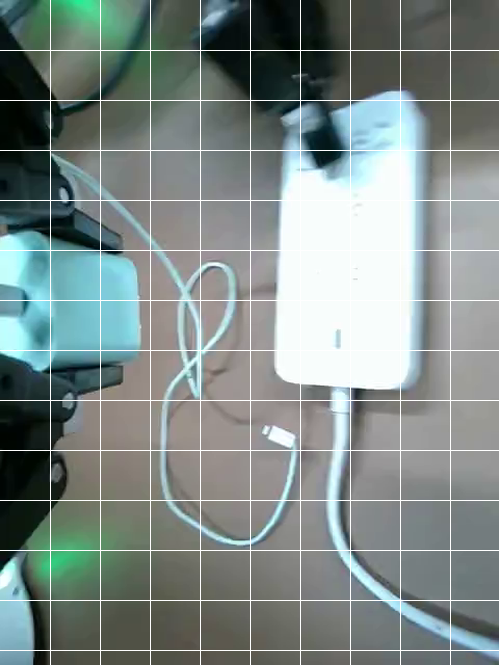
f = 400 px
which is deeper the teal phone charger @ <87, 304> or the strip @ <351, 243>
The strip.
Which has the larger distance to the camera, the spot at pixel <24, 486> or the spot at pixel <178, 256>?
The spot at pixel <178, 256>.
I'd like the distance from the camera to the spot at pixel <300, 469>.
About 11.4 inches.
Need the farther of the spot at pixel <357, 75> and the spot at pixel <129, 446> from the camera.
The spot at pixel <129, 446>.
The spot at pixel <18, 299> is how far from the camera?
About 4.5 inches.
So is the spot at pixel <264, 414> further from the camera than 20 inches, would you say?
No.
